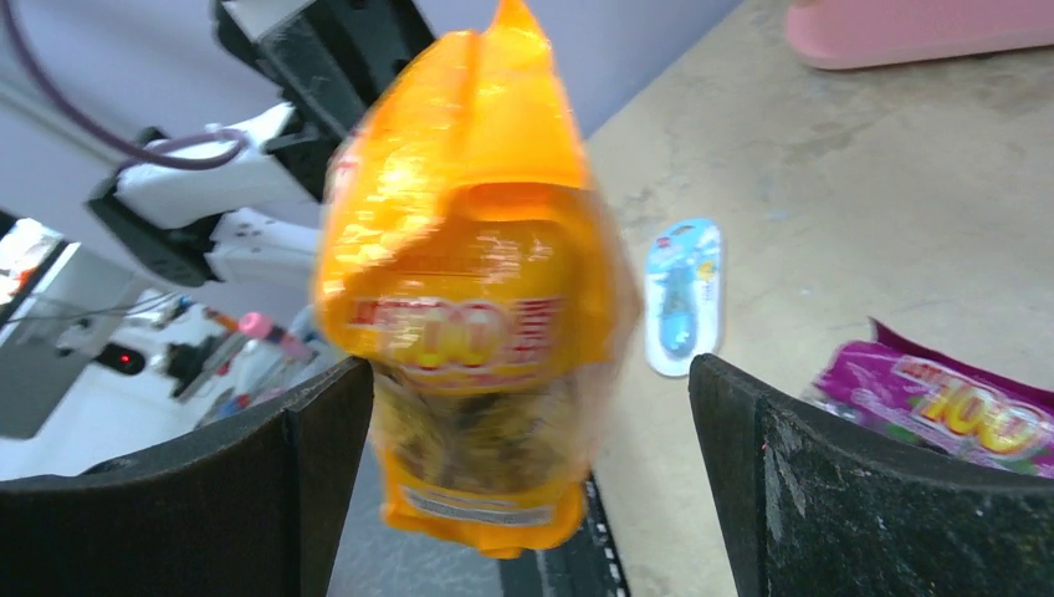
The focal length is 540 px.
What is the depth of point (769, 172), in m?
0.50
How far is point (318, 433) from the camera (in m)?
0.11
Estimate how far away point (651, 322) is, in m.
0.50
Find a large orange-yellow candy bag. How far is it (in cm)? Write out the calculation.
Position in the image: (477, 297)
Opposite edges: (330, 337), (619, 244)
Size in the image = sqrt((619 - 330)**2 + (337 - 244)**2) = 304 px
Real size ~ 7.4 cm
Distance from the camera = focal length * real size / size in the image = 540 * 7.4 / 304 = 13.1 cm
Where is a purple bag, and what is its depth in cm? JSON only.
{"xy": [912, 394], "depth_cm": 28.7}
